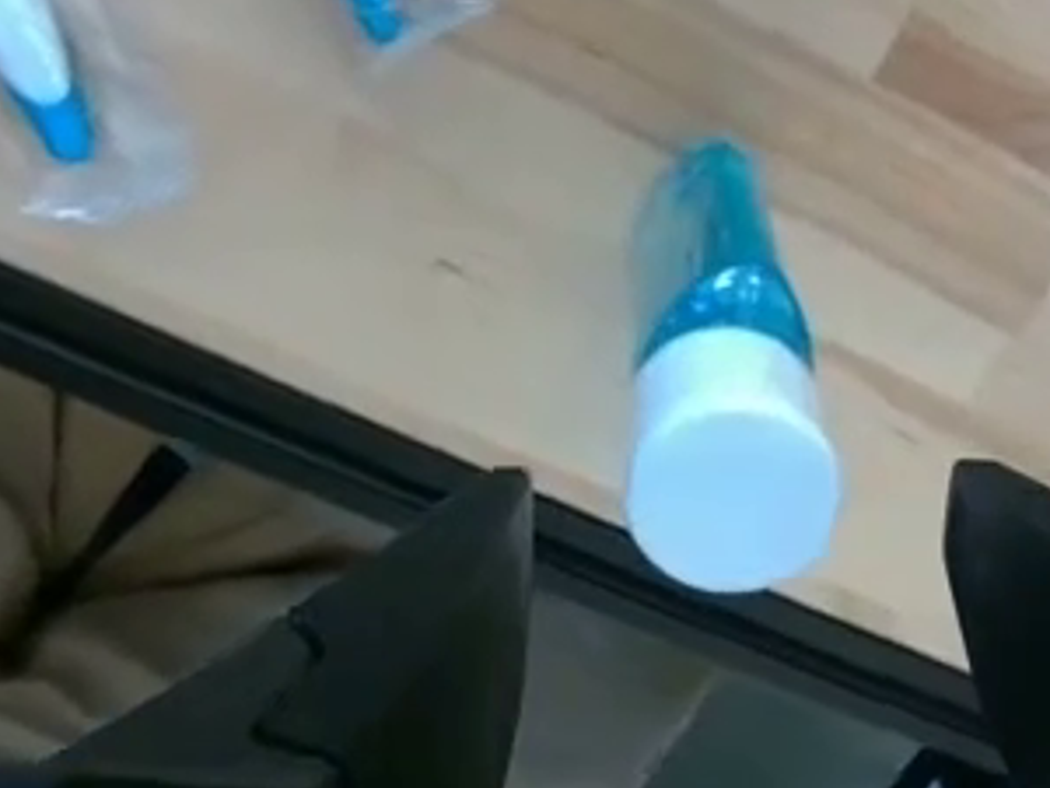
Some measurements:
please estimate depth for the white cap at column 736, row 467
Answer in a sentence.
Its depth is about 11 cm.

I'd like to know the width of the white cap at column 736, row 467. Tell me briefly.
Something like 2 cm.

